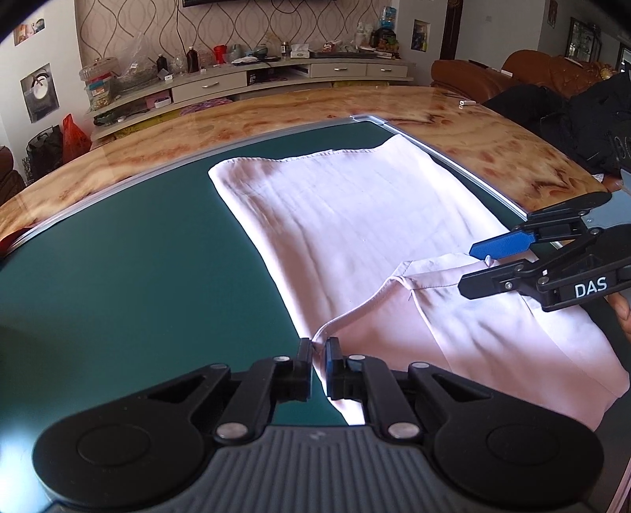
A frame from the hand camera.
I want to know how far the green mat located at column 118, row 253 is from the camera. Tell me briefly.
Maybe 231 mm.
Give me the range from the camera to the pink garment located at column 355, row 213. Tell me briefly.
Around 270 mm.
Tell me if the spot at column 334, row 358 is farther away than the spot at column 242, row 240.
No.
I'm wondering how far the spot at column 334, row 358 is from the green mat located at column 118, row 253. Tell me briefly.
Straight line: 235 mm.
distance the spot at column 461, row 243 and the pink garment located at column 355, row 213
Tell me briefly.
Around 104 mm, point to point.
Check whether the spot at column 461, row 243 lies at a greater depth than the spot at column 269, row 189.
No.
The spot at column 175, row 338 further away than the spot at column 183, row 407?
Yes.
Give the depth of the spot at column 389, row 154 relative to the camera. Tell me briefly.
About 352 mm.
